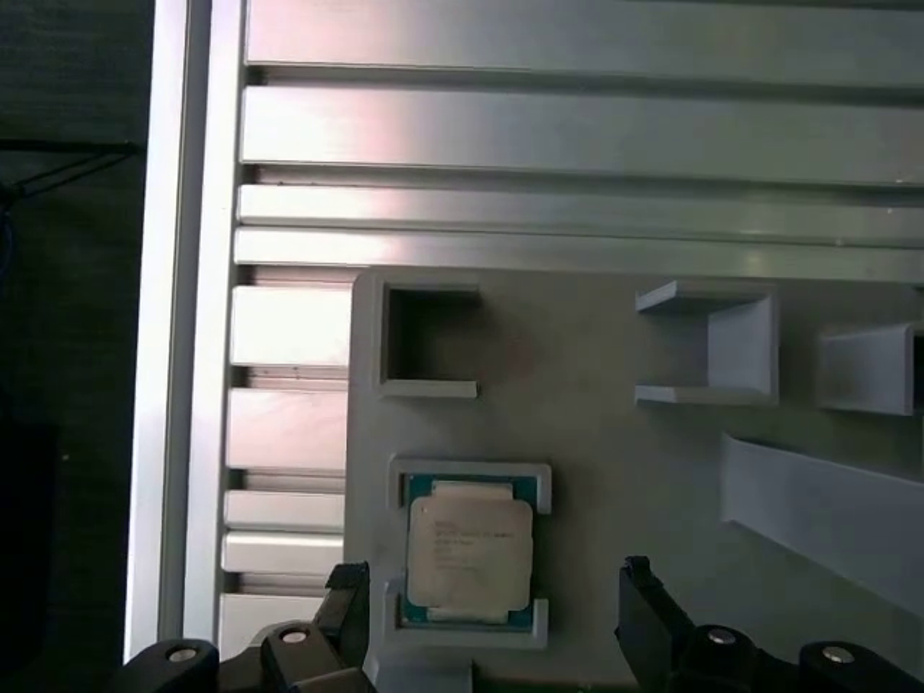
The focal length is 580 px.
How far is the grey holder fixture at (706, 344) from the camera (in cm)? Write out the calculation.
Real span ≈ 3.8 cm
Edge pixels: (706, 282), (706, 403)
Span in the image = 403 - 282 = 121 px
Depth = focal length * real span / span in the image = 580 * 3.8 / 121 = 18.2 cm
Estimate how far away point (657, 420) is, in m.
0.214
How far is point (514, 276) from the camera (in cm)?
21.7
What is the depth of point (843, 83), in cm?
22.5
